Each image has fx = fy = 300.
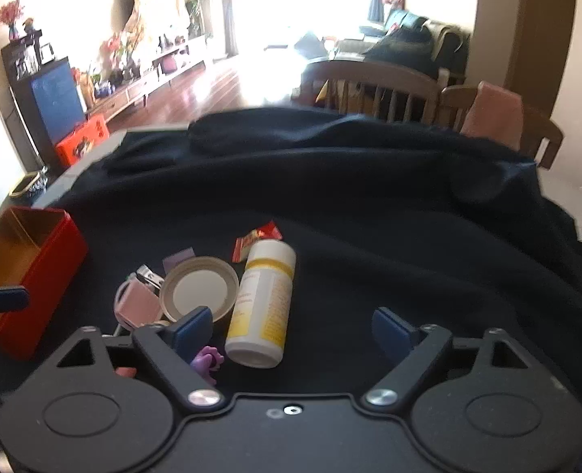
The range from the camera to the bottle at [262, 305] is 22 cm.
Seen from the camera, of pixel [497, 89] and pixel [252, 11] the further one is pixel [252, 11].
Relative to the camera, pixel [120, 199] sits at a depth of 36 cm.
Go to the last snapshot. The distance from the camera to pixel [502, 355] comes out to 7 cm.
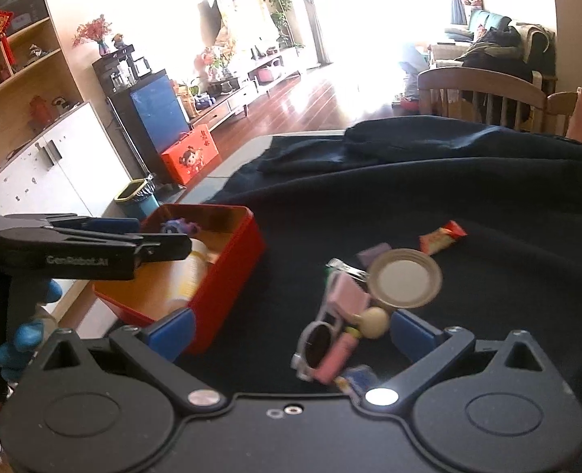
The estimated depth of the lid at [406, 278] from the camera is 29 cm.
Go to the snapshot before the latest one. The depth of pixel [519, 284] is 23 cm.
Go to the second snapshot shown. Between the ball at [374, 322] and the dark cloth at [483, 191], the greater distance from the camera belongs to the dark cloth.
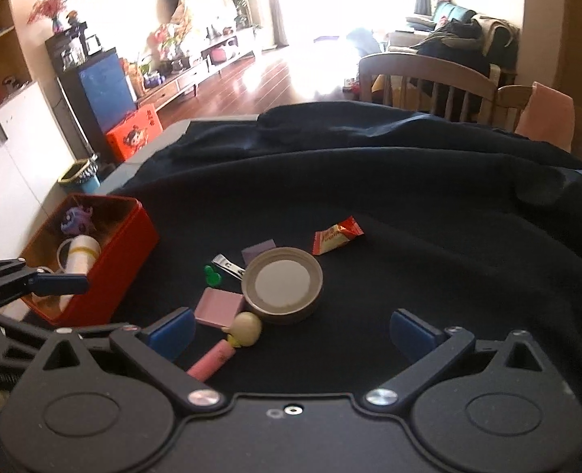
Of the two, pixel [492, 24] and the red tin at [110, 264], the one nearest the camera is the red tin at [110, 264].
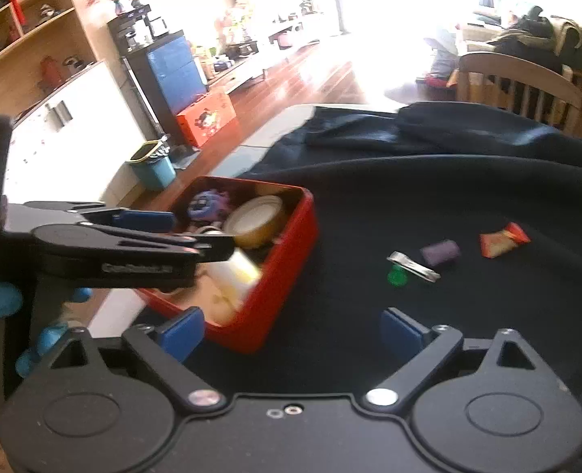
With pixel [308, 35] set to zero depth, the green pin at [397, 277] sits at -310 cm.
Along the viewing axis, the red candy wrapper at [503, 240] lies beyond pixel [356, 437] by 23 cm.
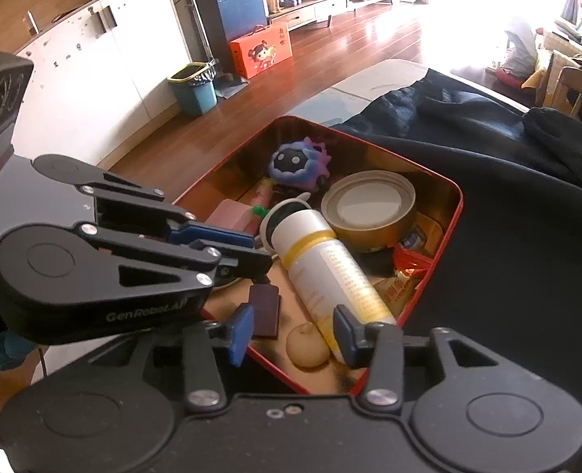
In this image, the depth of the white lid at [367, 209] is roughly 23 cm.
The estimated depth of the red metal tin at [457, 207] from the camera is 19 cm.
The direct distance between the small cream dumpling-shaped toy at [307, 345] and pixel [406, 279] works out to 8 cm.
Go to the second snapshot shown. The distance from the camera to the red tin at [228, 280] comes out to 34 cm.
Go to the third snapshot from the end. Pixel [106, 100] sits 182 cm from the camera.
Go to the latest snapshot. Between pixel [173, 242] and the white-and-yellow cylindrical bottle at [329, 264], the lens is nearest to pixel [173, 242].
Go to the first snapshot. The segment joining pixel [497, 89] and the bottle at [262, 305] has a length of 92 cm.
